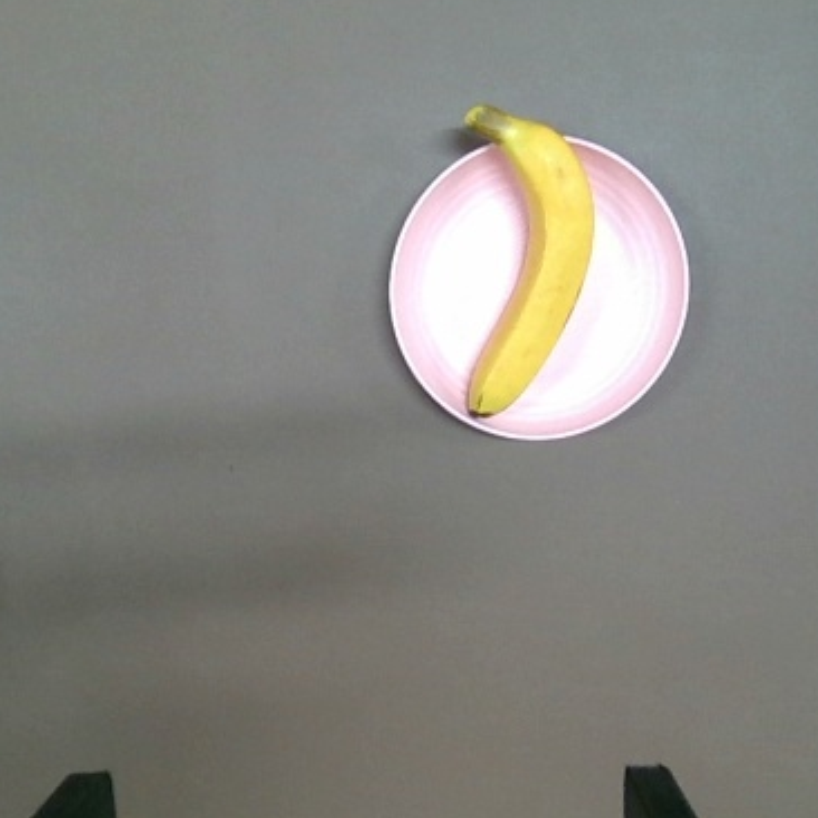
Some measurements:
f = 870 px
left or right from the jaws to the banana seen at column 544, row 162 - right
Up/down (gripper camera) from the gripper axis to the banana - up
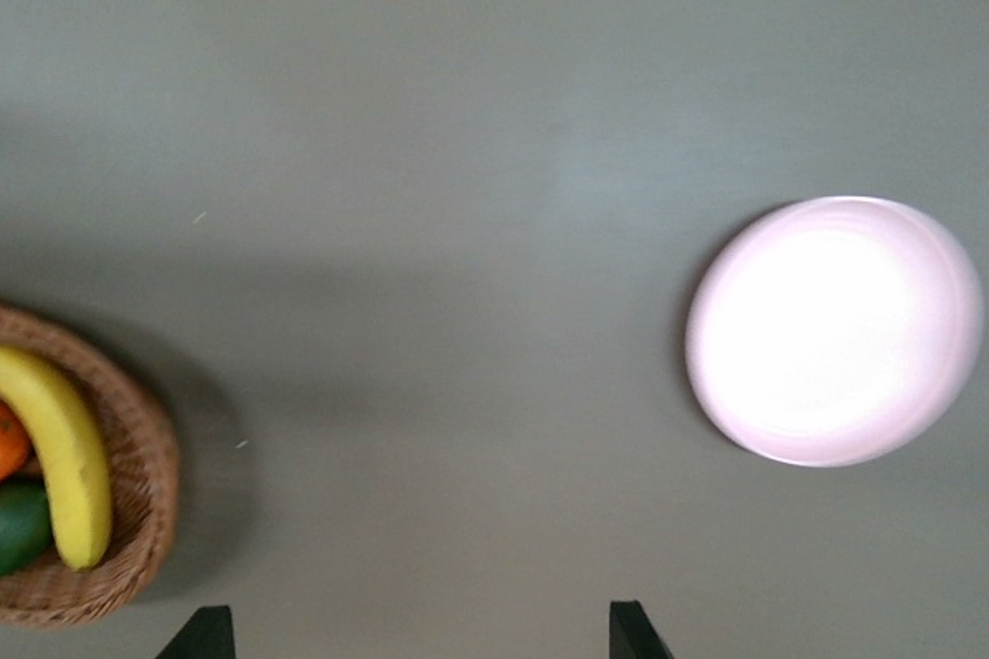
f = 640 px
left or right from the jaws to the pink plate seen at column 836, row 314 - right
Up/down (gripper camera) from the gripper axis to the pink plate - up
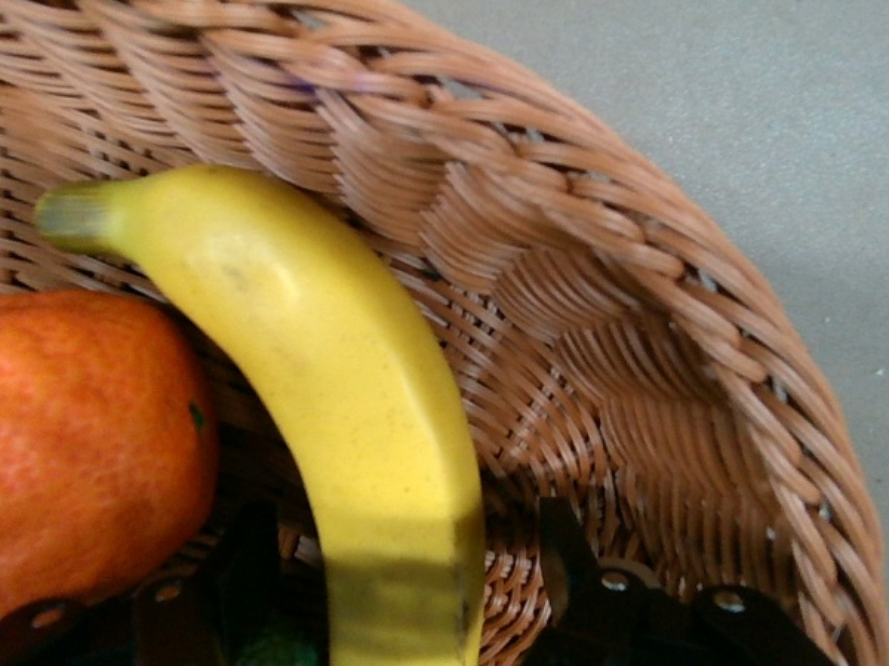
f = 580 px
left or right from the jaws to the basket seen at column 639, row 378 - right
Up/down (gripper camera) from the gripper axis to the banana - up
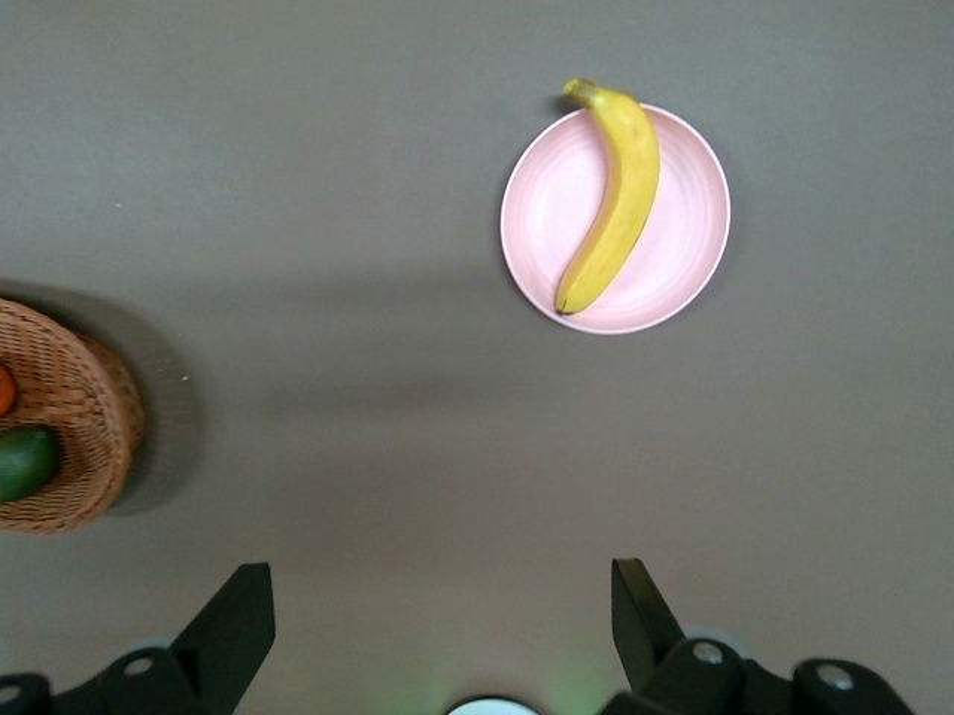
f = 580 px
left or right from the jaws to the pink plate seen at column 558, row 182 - right
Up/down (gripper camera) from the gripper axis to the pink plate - up
